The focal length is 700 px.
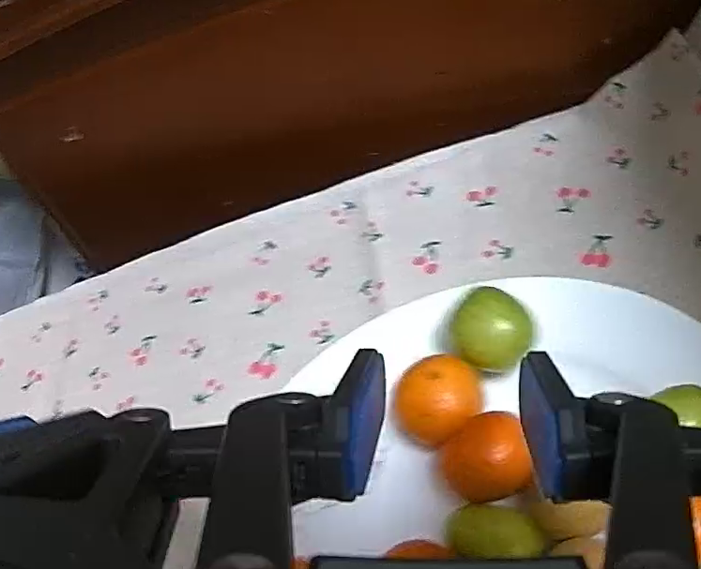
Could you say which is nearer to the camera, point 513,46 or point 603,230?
point 603,230

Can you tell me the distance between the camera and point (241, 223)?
382 mm

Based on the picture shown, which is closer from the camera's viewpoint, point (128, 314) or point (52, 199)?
point (128, 314)

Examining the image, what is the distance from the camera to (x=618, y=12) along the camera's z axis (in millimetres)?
306

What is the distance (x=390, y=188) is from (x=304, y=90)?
2.86 inches

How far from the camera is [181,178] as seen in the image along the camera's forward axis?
1.387 ft

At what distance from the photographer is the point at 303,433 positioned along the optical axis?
0.349ft

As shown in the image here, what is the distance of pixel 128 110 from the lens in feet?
1.267

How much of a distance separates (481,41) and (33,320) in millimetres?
310

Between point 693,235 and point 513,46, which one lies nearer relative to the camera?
point 693,235

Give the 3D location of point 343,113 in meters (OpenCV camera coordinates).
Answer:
(-0.004, -0.092, 0.373)

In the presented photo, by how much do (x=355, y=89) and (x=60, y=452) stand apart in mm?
305

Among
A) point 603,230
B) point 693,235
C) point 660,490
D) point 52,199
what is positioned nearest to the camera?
point 660,490

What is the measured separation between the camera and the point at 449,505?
0.236m

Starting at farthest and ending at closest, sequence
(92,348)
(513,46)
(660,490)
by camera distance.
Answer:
(92,348) → (513,46) → (660,490)

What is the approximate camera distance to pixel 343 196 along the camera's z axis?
1.191 ft

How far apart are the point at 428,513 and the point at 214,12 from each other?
0.255 m

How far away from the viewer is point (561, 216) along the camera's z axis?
0.995 feet

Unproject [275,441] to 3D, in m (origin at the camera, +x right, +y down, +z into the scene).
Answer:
(-0.010, 0.020, 0.088)

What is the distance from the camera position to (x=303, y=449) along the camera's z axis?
0.337 ft

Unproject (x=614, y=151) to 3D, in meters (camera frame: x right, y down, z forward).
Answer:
(0.124, -0.062, 0.310)

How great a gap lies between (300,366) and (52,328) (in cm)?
17.9

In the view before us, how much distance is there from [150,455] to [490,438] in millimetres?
148
